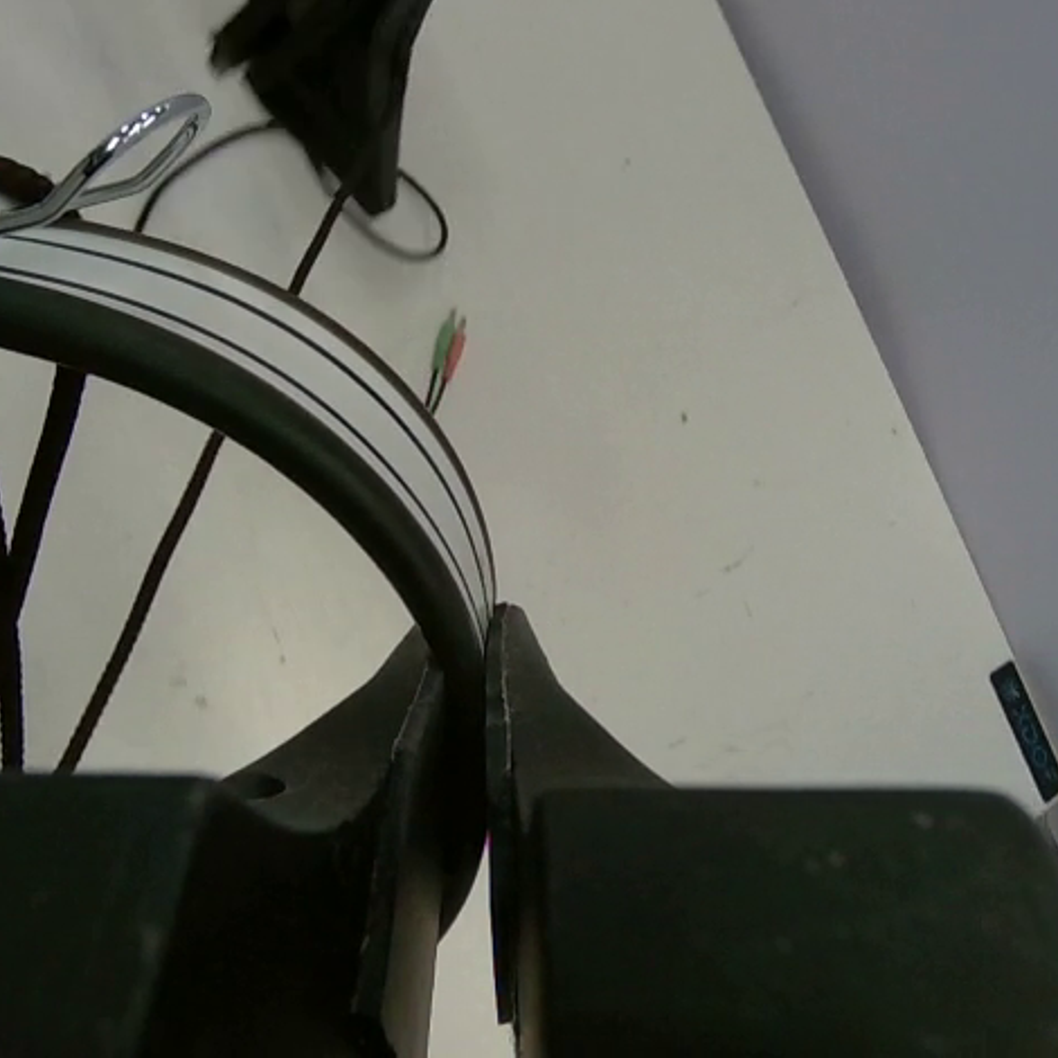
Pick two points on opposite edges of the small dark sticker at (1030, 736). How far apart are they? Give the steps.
Real size: about 10.9 cm
Opposite edges: (1000, 669), (1057, 794)
Size in pixels = sqrt((1057 - 1000)^2 + (794 - 669)^2) = 137 px
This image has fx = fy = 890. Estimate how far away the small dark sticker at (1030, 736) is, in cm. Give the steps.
Depth = focal length * real size / size in pixels = 890 * 10.9 / 137 = 70.8 cm
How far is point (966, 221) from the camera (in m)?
0.647
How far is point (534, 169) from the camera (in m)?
0.638
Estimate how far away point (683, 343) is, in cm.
65.4
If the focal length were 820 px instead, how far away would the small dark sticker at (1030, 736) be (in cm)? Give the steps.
Depth = focal length * real size / size in pixels = 820 * 10.9 / 137 = 65.2 cm
